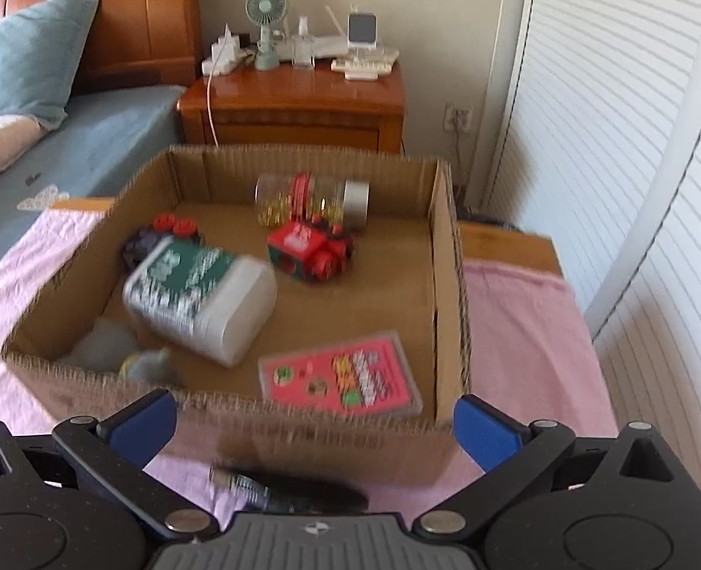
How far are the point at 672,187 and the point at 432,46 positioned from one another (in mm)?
878

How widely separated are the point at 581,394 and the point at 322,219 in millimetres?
238

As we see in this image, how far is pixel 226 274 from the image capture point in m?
0.26

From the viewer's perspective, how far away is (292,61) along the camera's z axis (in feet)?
3.21

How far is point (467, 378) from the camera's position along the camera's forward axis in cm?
19.4

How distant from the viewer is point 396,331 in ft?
0.95

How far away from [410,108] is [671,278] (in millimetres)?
967

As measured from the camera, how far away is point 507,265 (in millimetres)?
367

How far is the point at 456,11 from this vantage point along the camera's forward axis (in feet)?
3.26

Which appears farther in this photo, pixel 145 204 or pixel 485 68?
pixel 485 68

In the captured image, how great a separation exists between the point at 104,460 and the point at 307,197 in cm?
29.5

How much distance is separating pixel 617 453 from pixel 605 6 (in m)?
0.82

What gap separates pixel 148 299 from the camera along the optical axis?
0.24 m

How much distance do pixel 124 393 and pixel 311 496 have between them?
109 millimetres

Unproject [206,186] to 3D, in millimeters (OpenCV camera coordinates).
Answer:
(-134, -93, 382)

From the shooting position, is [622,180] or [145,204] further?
[622,180]

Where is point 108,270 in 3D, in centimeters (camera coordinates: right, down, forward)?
(-18.3, -1.2, 29.2)

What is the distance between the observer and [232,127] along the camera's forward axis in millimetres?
845

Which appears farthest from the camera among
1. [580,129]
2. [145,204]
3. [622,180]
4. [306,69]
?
[306,69]

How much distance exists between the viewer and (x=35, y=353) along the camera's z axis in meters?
0.21

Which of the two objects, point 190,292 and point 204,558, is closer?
point 204,558

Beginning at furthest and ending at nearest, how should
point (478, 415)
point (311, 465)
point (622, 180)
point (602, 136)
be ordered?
1. point (602, 136)
2. point (622, 180)
3. point (311, 465)
4. point (478, 415)

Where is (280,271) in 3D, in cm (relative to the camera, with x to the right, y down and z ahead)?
(-5.4, -1.0, 33.0)
